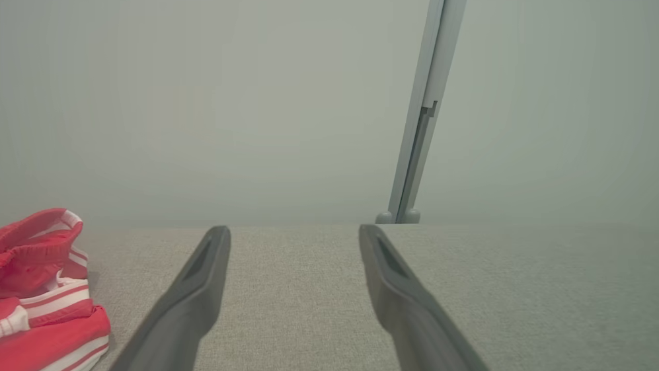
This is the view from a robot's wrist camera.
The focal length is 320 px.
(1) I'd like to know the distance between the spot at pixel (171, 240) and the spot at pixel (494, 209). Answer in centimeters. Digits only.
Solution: 80.6
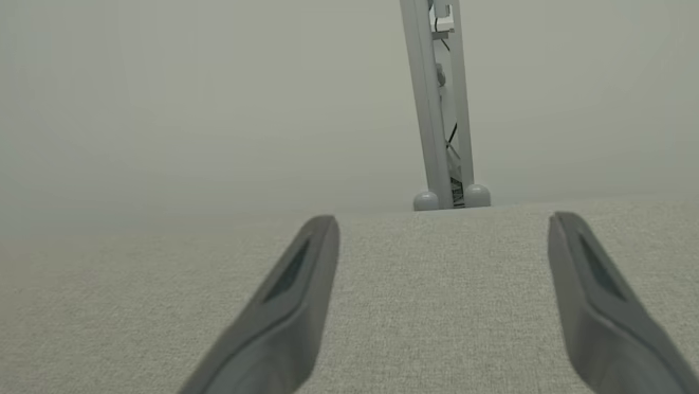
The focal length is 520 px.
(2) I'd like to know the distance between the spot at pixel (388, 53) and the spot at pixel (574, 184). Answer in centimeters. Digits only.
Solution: 33.5
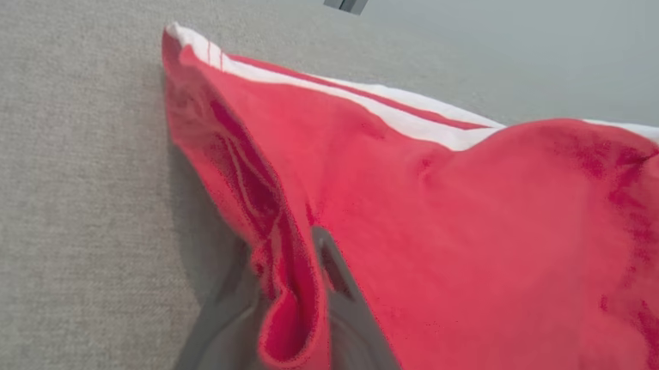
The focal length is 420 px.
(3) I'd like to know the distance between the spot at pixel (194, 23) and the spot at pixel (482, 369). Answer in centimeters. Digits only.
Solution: 21.2
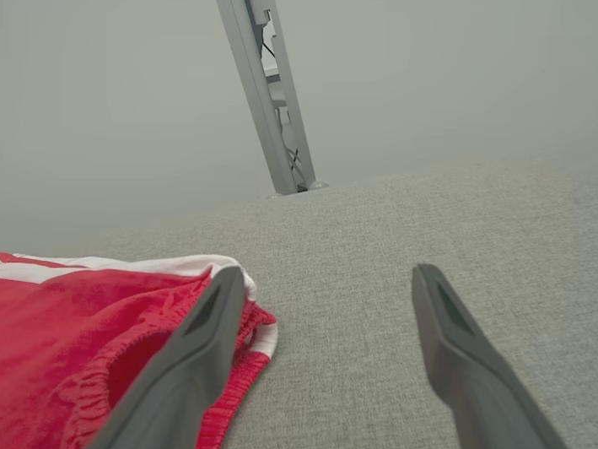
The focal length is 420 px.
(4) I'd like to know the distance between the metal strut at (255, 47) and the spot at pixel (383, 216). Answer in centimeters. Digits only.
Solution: 41.6
